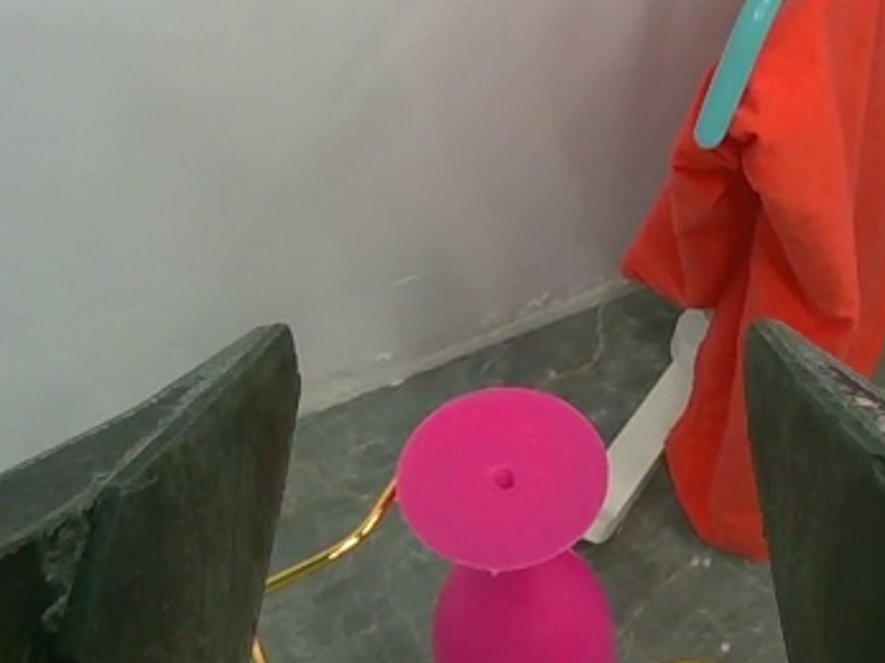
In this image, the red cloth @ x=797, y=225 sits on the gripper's right.
